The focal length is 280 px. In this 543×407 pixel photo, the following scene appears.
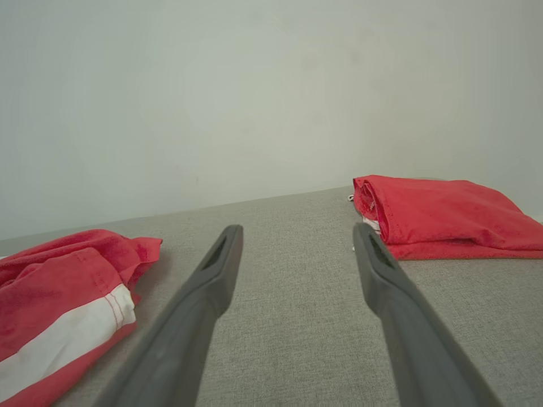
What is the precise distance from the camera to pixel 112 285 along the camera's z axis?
24.7cm

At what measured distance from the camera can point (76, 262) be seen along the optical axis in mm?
253

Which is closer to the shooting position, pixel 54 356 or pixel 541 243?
pixel 54 356

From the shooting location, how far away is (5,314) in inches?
9.08

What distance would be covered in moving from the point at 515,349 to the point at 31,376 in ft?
1.166

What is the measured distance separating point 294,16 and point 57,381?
24.42 inches

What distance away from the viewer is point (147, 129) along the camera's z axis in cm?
62.7

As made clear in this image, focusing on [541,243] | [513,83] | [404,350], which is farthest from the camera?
[513,83]

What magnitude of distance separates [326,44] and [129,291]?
21.54 inches

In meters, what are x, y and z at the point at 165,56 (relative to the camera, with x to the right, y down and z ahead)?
(-0.201, -0.280, 0.575)

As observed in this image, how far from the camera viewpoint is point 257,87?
59.0 centimetres

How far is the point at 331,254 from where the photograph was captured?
29.7cm

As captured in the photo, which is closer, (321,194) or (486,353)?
(486,353)

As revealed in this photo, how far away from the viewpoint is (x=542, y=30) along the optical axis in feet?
1.698

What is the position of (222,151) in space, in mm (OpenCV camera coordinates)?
(-108, -113, 641)

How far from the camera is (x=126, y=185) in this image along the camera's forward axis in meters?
0.674

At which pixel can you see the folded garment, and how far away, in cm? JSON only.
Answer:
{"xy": [448, 218], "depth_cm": 27.6}

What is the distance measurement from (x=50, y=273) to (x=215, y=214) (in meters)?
0.230
